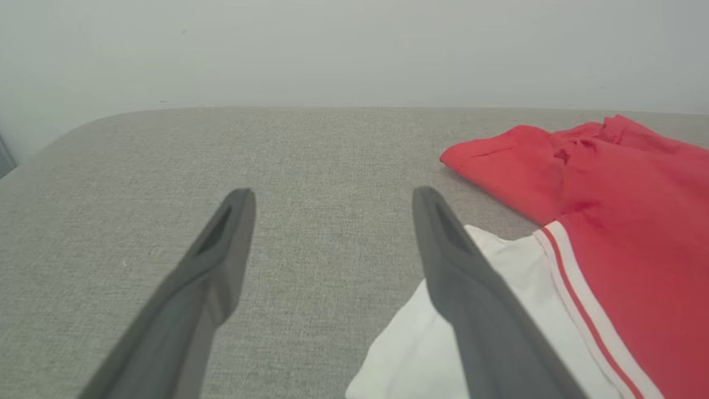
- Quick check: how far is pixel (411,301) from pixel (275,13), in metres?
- ~0.476 metres.
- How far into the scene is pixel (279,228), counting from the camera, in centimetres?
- ~27.0 centimetres.
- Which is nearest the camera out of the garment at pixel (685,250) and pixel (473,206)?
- The garment at pixel (685,250).
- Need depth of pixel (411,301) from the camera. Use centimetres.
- ~21.7 centimetres.
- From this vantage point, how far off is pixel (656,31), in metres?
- ~0.525 metres.
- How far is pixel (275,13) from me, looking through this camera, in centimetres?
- ~54.3 centimetres.
